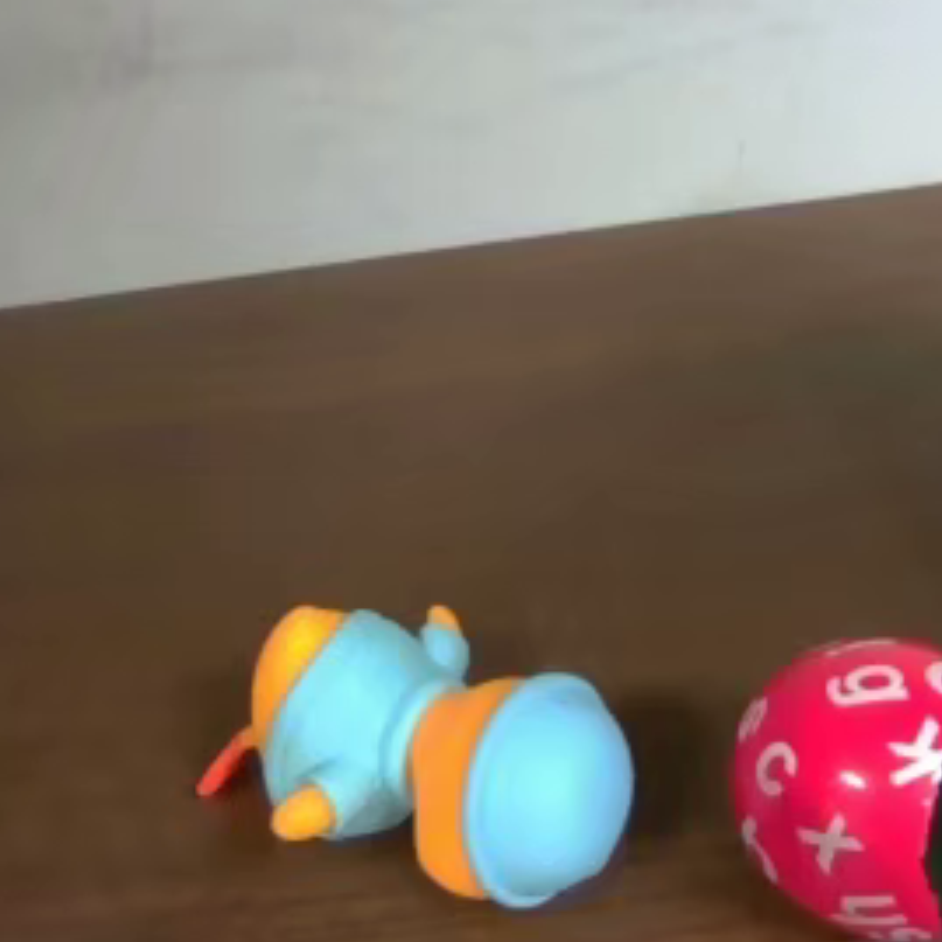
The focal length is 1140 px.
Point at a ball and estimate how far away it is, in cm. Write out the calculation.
Pixel: (870, 786)
Endpoints: (801, 906), (933, 647)
Span in the image = sqrt((933 - 801)^2 + (906 - 647)^2) = 291 px
Physical span ≈ 6.3 cm
Distance = focal length * physical span / span in the image = 1140 * 6.3 / 291 = 24.7 cm
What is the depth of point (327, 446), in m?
0.47
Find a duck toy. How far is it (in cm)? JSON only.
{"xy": [456, 761], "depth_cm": 26.2}
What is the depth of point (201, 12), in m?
0.56
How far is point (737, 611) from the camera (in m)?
0.35
